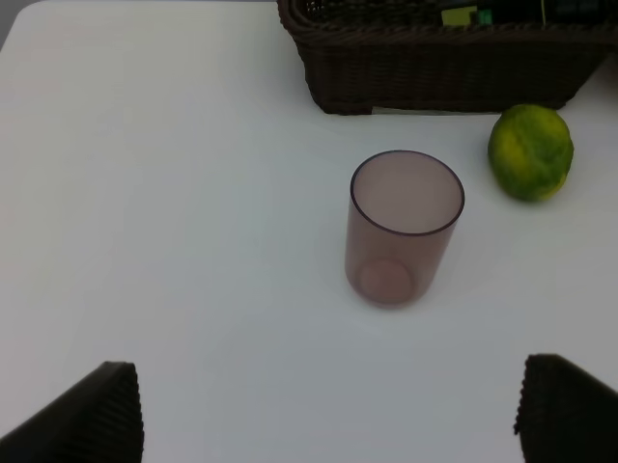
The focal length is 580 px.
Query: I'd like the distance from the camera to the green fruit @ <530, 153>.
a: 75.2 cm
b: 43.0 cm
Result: b: 43.0 cm
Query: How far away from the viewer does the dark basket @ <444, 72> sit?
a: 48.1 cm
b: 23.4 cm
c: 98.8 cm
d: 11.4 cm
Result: a: 48.1 cm
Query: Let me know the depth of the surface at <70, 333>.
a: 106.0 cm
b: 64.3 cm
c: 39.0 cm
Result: c: 39.0 cm
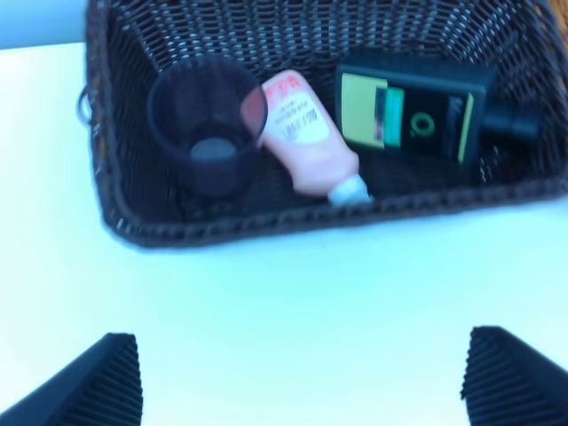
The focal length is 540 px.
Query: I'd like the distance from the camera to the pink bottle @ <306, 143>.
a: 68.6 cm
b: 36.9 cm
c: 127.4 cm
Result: b: 36.9 cm
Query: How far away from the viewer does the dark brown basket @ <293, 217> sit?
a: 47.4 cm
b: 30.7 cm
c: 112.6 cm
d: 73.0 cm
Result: b: 30.7 cm
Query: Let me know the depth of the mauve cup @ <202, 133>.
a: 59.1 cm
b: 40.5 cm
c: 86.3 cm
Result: b: 40.5 cm
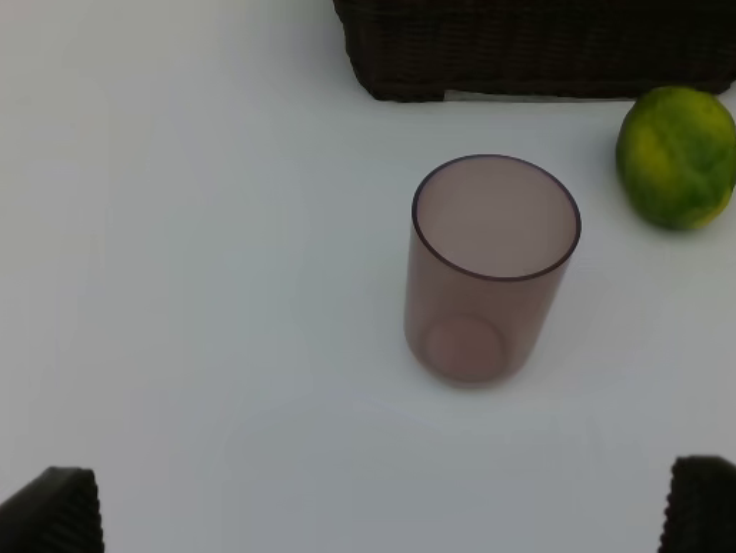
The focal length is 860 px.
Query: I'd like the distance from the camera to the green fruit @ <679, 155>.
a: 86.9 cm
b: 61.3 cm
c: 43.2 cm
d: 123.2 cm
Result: c: 43.2 cm
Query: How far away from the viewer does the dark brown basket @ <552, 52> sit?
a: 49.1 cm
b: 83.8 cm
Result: a: 49.1 cm
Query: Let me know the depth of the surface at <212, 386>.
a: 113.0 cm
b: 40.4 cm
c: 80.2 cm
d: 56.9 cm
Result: b: 40.4 cm
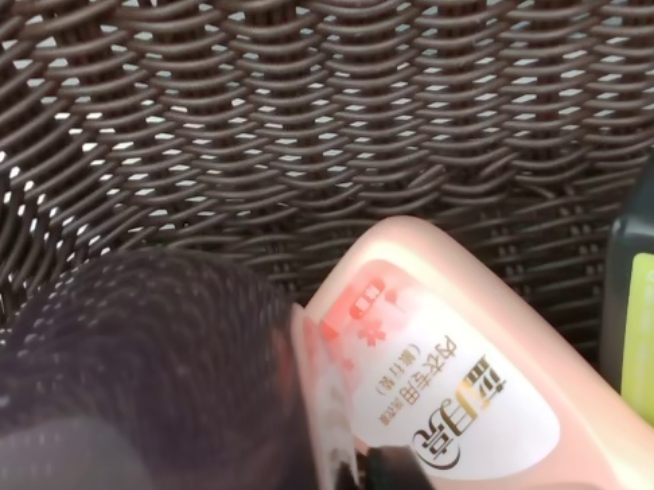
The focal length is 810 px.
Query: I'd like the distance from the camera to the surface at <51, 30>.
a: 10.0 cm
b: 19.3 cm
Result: b: 19.3 cm
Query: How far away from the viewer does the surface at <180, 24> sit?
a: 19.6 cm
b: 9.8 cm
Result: a: 19.6 cm
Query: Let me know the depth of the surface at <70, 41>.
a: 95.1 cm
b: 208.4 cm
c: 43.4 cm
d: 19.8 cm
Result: d: 19.8 cm
